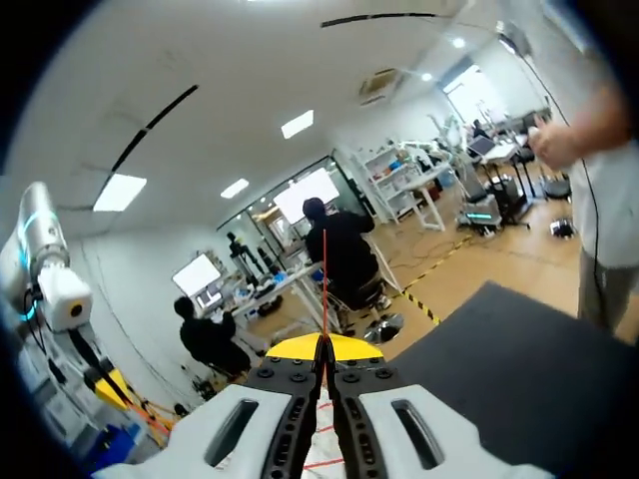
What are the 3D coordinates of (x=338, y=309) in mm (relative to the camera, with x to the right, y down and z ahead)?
(169, 783, 2427)

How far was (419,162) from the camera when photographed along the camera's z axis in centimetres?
436.8

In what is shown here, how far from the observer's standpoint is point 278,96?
2091 millimetres

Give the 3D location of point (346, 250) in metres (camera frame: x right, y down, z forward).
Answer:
(0.160, 0.049, 1.513)

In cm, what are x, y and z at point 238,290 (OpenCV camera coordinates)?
(-86.1, 46.5, 193.8)

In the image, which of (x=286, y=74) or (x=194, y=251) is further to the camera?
(x=194, y=251)

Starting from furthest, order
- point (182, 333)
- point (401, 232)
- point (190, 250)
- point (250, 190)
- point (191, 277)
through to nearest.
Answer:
1. point (250, 190)
2. point (190, 250)
3. point (401, 232)
4. point (191, 277)
5. point (182, 333)

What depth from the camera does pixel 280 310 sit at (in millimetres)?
3627

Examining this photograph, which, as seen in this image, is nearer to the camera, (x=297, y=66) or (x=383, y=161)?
(x=297, y=66)

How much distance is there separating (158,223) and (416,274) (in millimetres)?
4254

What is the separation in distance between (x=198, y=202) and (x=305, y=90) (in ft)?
9.413

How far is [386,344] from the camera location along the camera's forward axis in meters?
1.450

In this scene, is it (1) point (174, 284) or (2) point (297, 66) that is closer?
(2) point (297, 66)

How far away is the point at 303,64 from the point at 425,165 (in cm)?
378.5

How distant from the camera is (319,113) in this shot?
3140mm

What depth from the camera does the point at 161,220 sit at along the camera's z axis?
3018 millimetres

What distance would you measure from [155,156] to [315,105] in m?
2.425

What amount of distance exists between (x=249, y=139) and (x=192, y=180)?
1.089m

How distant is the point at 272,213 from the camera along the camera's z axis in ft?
16.413

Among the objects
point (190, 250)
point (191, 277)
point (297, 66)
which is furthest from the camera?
point (190, 250)

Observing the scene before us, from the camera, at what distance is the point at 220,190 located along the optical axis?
3813 millimetres

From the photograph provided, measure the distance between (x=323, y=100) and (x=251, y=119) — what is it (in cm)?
124.9

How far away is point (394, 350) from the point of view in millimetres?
1343
